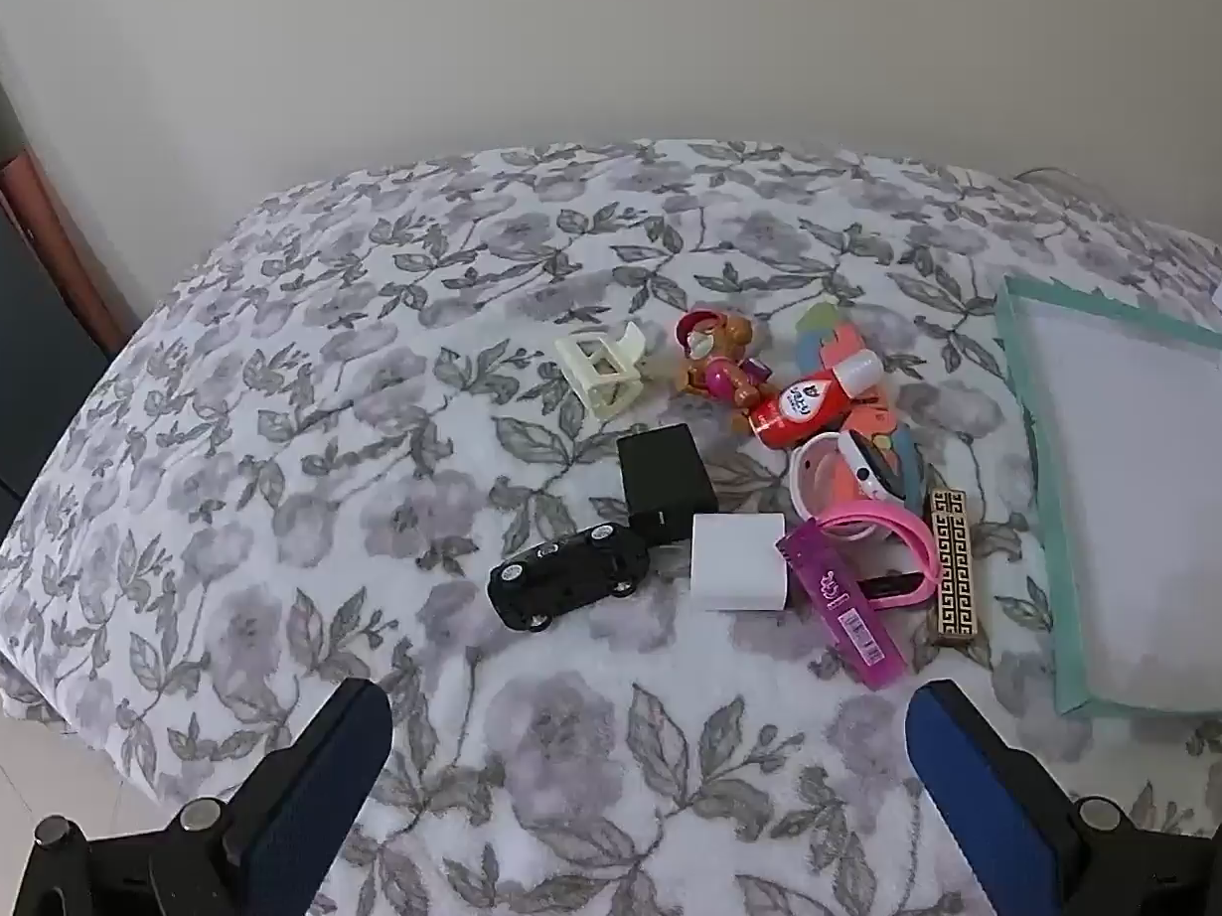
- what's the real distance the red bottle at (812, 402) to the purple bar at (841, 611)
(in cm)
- The actual distance between the red bottle and the purple bar is close to 11.1 centimetres.
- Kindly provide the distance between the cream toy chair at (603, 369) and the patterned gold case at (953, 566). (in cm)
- A straight line from the cream toy chair to the patterned gold case would be 21.4 centimetres long.
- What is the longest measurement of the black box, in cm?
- From one end to the other, the black box is roughly 5.8 centimetres.
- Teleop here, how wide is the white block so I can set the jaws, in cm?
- The white block has a width of 4.1 centimetres.
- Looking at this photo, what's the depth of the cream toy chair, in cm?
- Seen from the camera, the cream toy chair lies at a depth of 34.0 centimetres.
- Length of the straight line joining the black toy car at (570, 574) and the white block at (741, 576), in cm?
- Straight-line distance, the black toy car to the white block: 7.6 centimetres.
